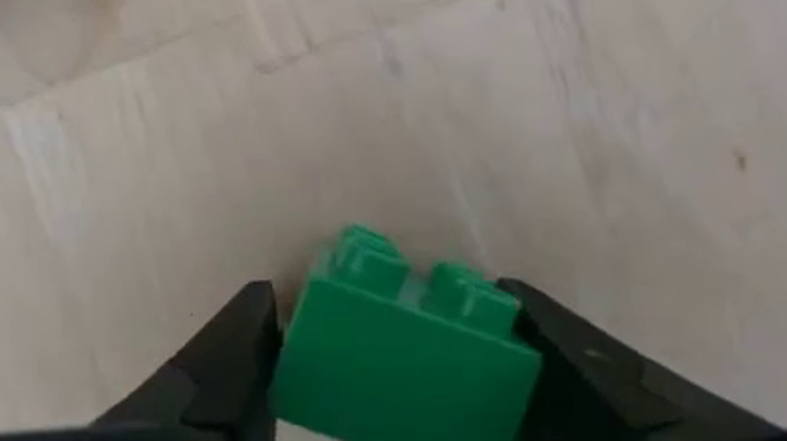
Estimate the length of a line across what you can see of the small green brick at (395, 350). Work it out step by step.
Actual size ≈ 3.0 cm
Endpoints: (295, 313), (530, 400)
Size in the image = √((530 - 295)² + (400 - 313)²) = 251 px
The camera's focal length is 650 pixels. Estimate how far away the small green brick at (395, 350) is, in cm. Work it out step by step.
Distance = focal length × actual size / size in the image = 650 × 3.0 / 251 = 7.8 cm
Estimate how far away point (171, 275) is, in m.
0.113
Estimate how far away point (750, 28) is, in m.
0.097
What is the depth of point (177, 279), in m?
0.113
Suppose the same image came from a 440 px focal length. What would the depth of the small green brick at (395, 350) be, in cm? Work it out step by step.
Distance = focal length × actual size / size in the image = 440 × 3.0 / 251 = 5.3 cm
